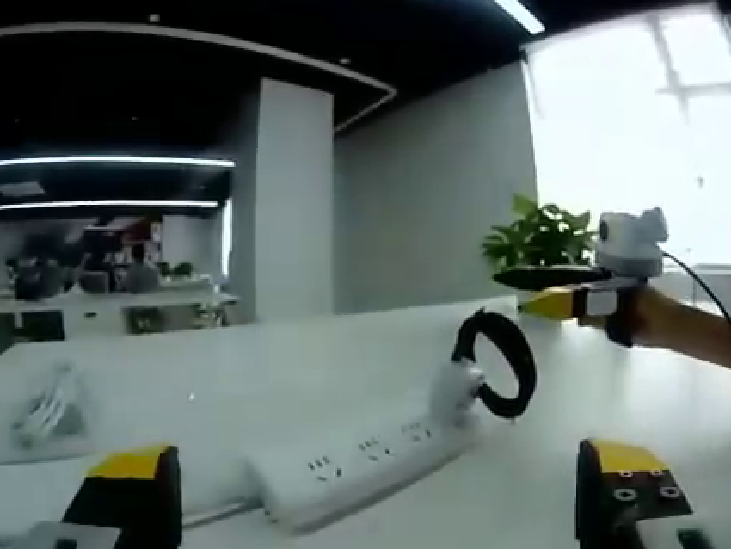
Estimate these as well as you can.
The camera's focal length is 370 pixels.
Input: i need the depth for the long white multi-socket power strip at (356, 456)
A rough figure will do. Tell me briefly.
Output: In camera coordinates, the long white multi-socket power strip at (356, 456) has a depth of 24cm.
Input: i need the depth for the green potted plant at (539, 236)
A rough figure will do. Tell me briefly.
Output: In camera coordinates, the green potted plant at (539, 236) has a depth of 90cm.
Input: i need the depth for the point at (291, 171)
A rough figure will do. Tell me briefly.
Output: In camera coordinates, the point at (291, 171) has a depth of 293cm.
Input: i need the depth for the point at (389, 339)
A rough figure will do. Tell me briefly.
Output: In camera coordinates, the point at (389, 339) has a depth of 80cm.
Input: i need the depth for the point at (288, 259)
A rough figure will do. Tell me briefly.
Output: In camera coordinates, the point at (288, 259) has a depth of 292cm.
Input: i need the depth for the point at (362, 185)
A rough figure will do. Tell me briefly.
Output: In camera coordinates, the point at (362, 185) has a depth of 369cm.
